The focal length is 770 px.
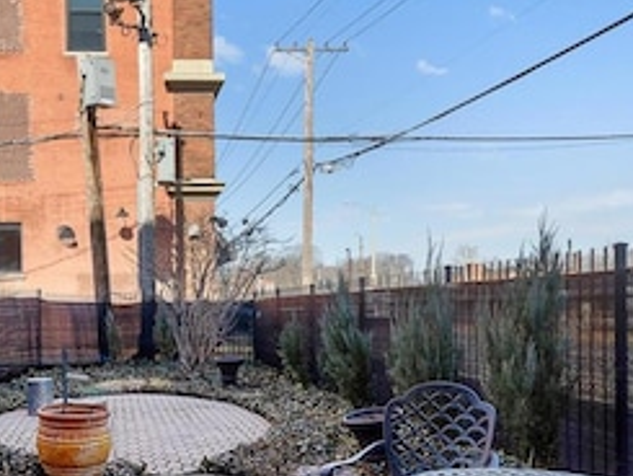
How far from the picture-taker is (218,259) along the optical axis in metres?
15.1

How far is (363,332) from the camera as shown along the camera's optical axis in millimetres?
9509

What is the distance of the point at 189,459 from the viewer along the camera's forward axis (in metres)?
6.61

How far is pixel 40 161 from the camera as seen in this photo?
59.0ft

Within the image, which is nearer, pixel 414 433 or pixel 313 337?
pixel 414 433

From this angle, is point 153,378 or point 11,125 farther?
point 11,125

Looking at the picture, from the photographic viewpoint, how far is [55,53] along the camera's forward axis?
18.3 meters

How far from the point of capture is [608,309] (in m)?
5.48

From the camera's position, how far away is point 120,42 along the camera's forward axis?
1868 centimetres

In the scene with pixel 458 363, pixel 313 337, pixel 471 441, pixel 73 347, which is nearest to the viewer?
pixel 471 441

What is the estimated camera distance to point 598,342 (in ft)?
18.3

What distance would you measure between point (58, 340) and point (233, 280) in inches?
172

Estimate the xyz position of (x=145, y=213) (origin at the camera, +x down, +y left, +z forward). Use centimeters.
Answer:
(-51, 353, 1556)

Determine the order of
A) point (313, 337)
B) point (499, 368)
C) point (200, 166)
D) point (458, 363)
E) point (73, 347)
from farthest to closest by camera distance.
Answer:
1. point (200, 166)
2. point (73, 347)
3. point (313, 337)
4. point (458, 363)
5. point (499, 368)

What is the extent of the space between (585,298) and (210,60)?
15.4m

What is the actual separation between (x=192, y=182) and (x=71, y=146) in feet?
10.2

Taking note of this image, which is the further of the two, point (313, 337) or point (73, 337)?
point (73, 337)

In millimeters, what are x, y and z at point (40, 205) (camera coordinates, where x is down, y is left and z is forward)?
(-818, 6693, 17895)

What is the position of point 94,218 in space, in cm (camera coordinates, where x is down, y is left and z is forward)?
(-43, 475, 1596)

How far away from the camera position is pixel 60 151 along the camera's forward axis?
59.4ft

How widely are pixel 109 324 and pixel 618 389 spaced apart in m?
11.8

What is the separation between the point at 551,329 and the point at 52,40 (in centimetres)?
1584

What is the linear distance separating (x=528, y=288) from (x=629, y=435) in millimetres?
1217
